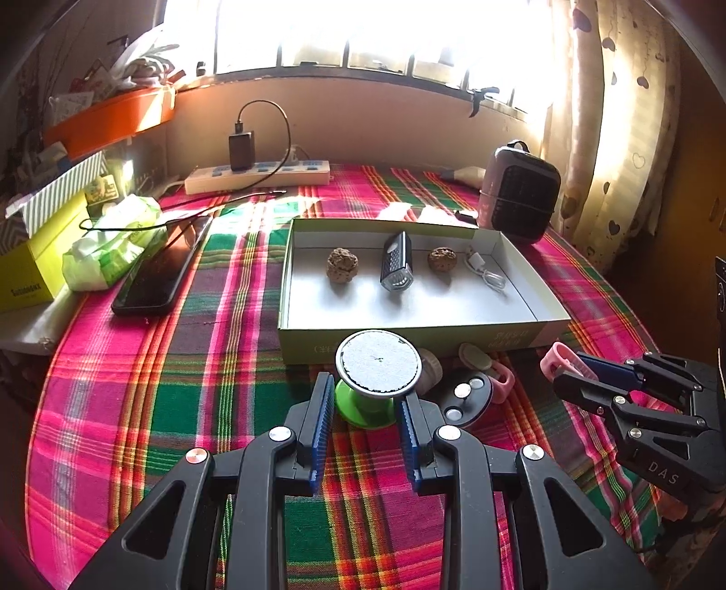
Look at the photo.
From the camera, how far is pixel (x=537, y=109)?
497mm
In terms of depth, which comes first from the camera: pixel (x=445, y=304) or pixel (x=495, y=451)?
Pixel (x=495, y=451)
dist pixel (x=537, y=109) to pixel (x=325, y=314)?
786mm
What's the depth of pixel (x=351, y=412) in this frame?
117mm
